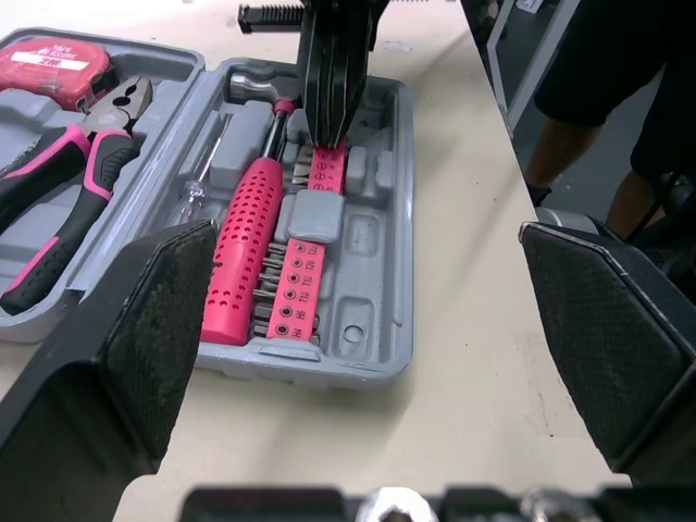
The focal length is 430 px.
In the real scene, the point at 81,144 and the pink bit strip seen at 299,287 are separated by 5.1 inches, point to point.
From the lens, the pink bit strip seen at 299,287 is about 6.6 inches away.
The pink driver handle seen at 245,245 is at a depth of 6.9 inches.
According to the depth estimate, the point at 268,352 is 5.7 inches from the camera.
